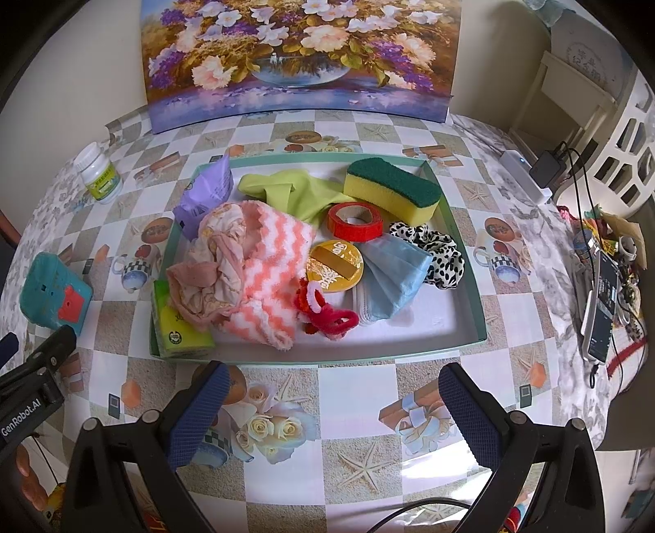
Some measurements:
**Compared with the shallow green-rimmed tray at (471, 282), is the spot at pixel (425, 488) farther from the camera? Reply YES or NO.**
NO

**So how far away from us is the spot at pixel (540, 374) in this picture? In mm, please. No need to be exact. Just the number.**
201

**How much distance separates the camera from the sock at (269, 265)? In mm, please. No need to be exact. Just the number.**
191

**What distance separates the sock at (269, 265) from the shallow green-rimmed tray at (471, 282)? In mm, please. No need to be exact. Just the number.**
183

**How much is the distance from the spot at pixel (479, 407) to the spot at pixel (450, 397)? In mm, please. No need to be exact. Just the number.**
22

